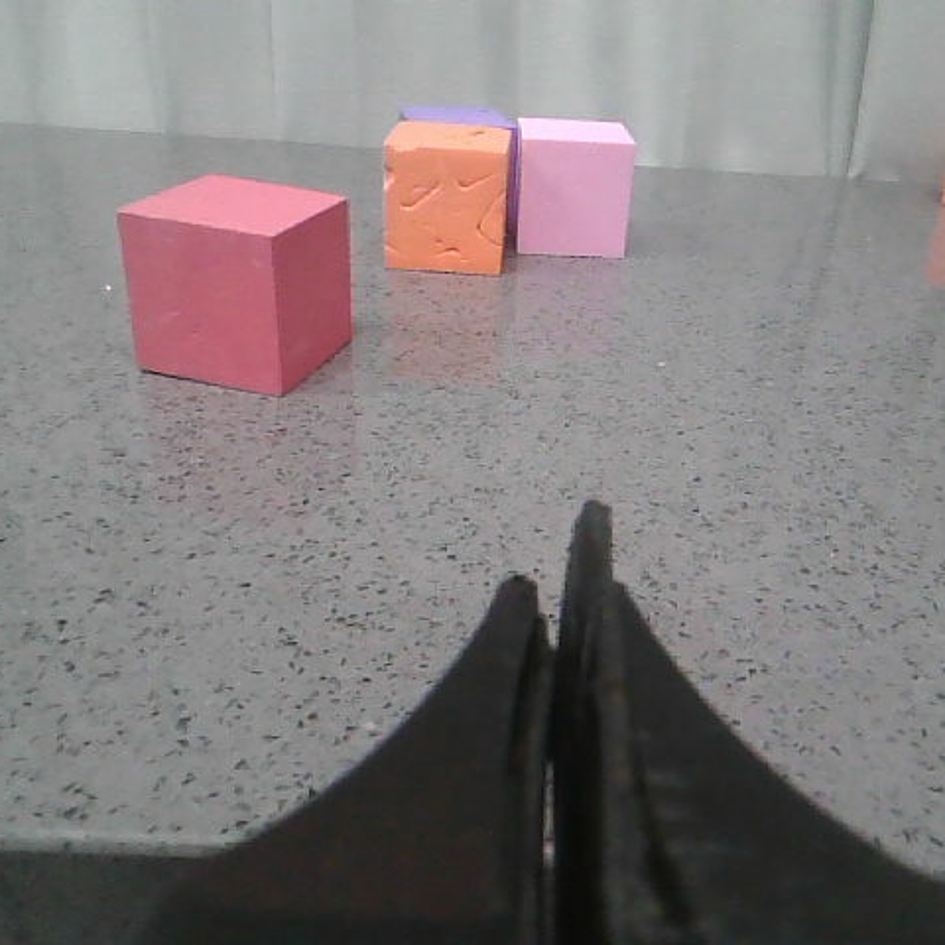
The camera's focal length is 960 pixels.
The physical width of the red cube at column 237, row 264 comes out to 7.9cm.
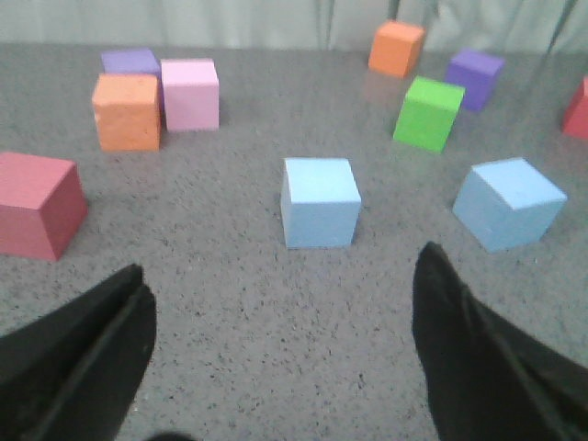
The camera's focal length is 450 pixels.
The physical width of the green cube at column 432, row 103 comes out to 5.8cm.
